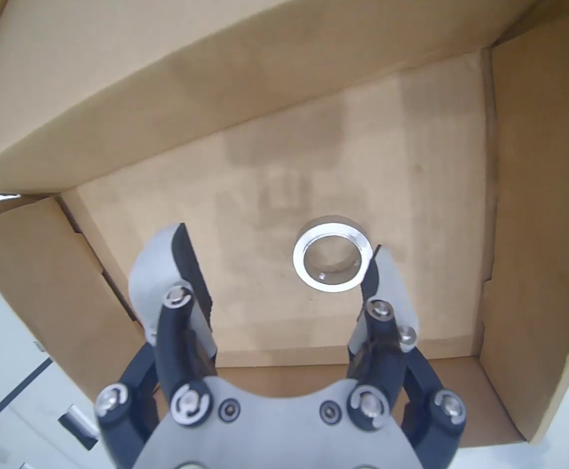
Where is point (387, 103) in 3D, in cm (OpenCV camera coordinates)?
(5.3, -6.7, 12.3)

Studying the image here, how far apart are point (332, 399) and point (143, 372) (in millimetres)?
62

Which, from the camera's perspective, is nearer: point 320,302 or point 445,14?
point 445,14

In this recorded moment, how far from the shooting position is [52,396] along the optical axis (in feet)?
1.470

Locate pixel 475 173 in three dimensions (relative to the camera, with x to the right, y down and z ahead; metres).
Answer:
(0.103, -0.033, 0.127)

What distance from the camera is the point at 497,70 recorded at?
103mm

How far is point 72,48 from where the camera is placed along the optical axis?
0.093m

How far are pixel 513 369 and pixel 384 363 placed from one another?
0.126 meters

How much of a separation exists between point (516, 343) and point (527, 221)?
7.2cm

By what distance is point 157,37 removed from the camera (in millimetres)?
78

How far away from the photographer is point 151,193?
168 millimetres

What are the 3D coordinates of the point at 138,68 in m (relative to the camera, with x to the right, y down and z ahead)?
(-0.050, -0.057, 0.079)

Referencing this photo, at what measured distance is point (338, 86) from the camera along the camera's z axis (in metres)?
0.121

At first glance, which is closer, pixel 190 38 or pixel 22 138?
pixel 190 38

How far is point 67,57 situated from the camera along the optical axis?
93mm

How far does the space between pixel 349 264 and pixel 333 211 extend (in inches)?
1.52

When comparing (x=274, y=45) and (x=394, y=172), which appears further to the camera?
(x=394, y=172)

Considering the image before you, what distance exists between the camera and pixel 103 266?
204 millimetres

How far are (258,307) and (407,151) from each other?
15.0 cm

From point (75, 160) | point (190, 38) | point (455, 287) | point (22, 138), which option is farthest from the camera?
point (455, 287)

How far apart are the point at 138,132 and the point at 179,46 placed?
63 mm

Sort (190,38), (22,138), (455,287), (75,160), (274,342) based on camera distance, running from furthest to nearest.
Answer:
(274,342)
(455,287)
(75,160)
(22,138)
(190,38)

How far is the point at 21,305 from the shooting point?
15.0cm
